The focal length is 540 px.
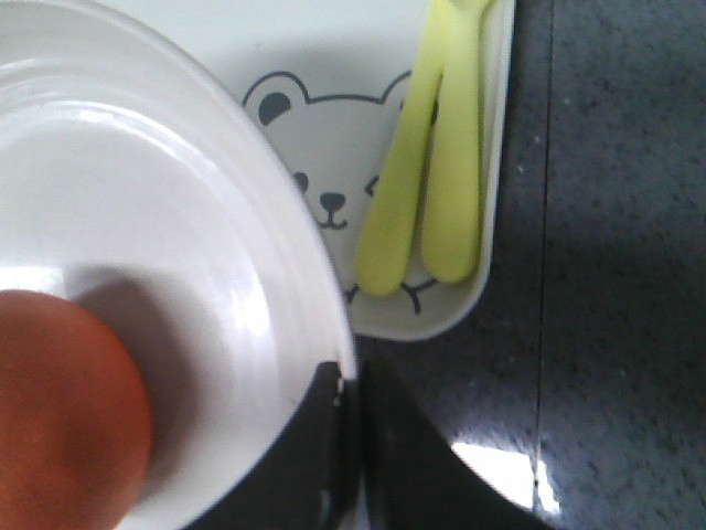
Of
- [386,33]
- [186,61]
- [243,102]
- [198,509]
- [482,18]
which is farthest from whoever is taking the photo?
[243,102]

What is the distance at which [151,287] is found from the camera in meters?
0.14

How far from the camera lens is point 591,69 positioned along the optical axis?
8.48 inches

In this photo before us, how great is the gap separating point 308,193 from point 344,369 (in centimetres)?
15.1

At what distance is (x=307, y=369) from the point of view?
0.419 feet

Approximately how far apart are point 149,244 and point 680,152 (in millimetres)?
187

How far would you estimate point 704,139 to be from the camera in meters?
0.20

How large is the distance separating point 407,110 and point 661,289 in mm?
119

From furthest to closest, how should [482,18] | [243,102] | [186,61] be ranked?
[243,102] → [482,18] → [186,61]

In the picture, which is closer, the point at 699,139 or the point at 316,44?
the point at 699,139

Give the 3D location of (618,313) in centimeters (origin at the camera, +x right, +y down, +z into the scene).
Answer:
(9.9, 2.2, 20.2)

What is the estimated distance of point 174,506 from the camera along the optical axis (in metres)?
0.14

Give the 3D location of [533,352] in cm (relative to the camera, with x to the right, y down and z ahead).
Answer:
(7.1, 3.9, 21.0)

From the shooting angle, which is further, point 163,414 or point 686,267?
point 686,267

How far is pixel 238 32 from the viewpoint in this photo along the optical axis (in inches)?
10.66

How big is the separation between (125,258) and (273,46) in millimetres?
159

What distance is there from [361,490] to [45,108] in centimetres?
11.9

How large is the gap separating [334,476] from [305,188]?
185 millimetres

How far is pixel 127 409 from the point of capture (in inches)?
5.34

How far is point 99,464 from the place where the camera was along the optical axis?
0.406ft

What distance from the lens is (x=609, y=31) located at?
0.21 m

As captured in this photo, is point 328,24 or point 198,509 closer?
point 198,509

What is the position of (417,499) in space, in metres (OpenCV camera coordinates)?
(0.008, 0.030, 0.066)
